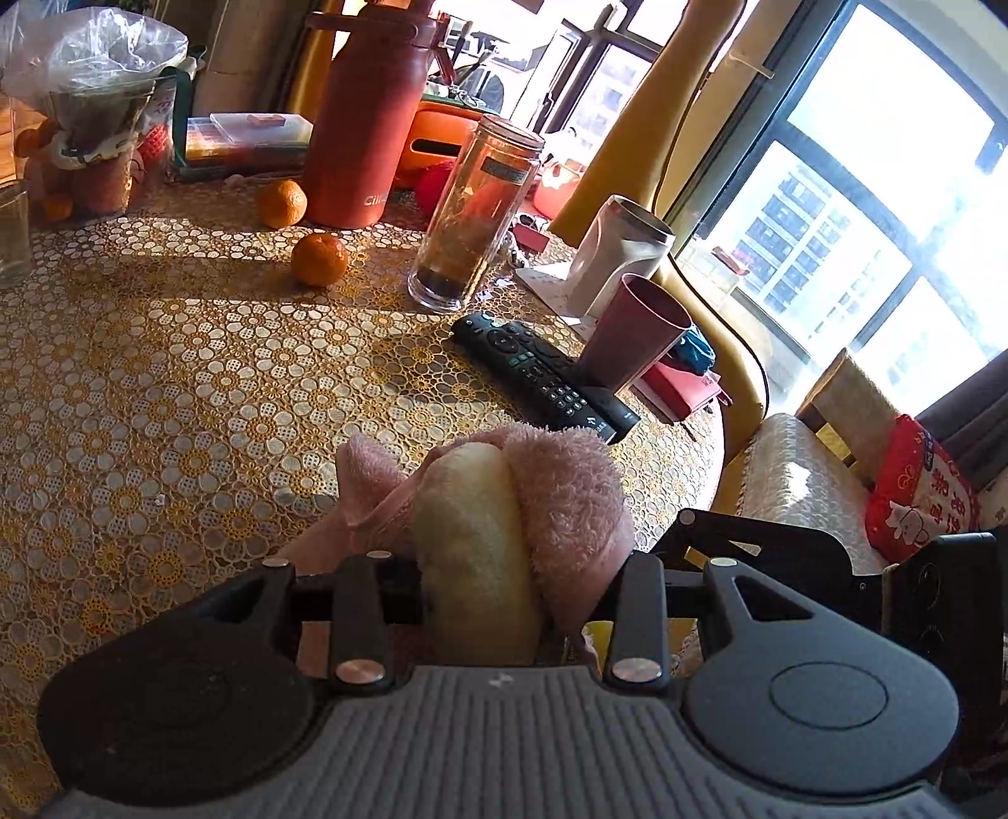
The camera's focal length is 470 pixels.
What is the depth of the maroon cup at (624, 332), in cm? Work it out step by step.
Real size ≈ 6.5 cm
Edges: (602, 312), (656, 361)
Size in the image = √((656 − 602)² + (361 − 312)²) = 73 px
Distance from the camera = focal length × real size / size in the image = 470 × 6.5 / 73 = 41.8 cm
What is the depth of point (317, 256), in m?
0.352
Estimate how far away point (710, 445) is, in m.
0.480
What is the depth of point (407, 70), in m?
0.353
